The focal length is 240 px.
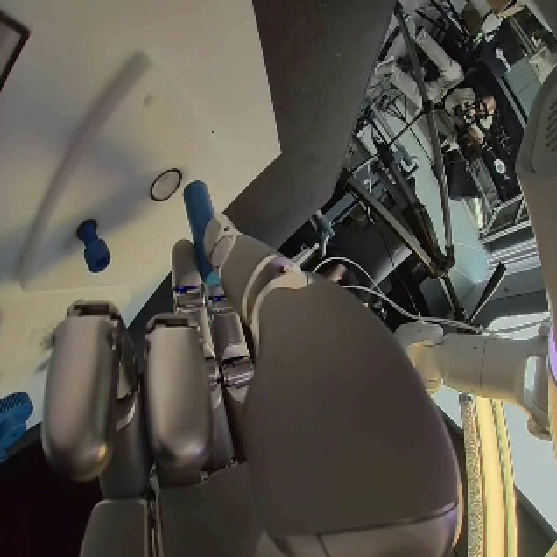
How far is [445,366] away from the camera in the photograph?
1.169 ft

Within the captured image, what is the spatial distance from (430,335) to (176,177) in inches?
17.94

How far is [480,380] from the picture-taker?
0.30 m

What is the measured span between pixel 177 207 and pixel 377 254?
1.48 metres

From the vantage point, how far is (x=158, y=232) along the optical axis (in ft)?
0.55

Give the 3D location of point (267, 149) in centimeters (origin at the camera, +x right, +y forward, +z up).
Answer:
(-1.0, 20.8, 9.5)

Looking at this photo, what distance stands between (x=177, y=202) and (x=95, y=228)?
0.06 meters

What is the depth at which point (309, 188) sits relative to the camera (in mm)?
413

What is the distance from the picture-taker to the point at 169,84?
0.09 metres

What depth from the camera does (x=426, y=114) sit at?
1.651 ft

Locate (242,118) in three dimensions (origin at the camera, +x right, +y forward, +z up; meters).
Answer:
(-0.024, 0.150, 0.089)

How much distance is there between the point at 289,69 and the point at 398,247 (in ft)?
4.69

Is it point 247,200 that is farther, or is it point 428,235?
point 428,235

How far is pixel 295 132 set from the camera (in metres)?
0.23

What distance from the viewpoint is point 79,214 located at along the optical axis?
93 mm

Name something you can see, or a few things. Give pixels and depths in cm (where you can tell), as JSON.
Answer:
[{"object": "short blue pin", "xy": [90, 244], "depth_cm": 9.7}, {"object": "blue peg", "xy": [198, 225]}]

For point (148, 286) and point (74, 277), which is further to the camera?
point (148, 286)

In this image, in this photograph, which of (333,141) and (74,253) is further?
(333,141)
